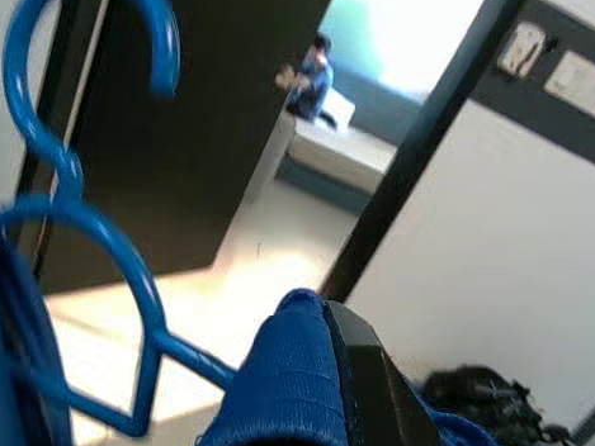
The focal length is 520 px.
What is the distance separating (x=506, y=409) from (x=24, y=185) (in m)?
1.06

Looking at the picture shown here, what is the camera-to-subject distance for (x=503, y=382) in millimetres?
1106

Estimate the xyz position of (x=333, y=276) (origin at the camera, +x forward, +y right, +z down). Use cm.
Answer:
(122.0, 8.2, 12.8)

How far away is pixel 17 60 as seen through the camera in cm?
11.8

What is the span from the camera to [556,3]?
0.95 m

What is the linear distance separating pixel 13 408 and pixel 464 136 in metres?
1.02

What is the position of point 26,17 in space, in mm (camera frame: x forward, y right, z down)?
(116, -62, -47)

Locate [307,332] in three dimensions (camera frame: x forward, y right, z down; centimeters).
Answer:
(8.3, 0.1, 1.8)

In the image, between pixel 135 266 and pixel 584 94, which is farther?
pixel 584 94

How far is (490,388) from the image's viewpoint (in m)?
1.07

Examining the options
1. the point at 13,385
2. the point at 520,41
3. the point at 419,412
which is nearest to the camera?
the point at 419,412

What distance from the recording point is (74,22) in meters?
0.89

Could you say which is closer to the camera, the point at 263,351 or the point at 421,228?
the point at 263,351

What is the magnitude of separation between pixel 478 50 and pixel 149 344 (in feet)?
3.38

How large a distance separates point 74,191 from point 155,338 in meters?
0.04

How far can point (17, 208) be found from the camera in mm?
122

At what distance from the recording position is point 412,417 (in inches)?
2.74

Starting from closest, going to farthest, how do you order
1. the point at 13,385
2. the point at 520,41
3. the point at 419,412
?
the point at 419,412 → the point at 13,385 → the point at 520,41

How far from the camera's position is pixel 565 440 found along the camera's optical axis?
1.09m

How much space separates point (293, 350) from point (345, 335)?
1.1 cm

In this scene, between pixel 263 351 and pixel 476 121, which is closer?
pixel 263 351

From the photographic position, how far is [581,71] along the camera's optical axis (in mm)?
988
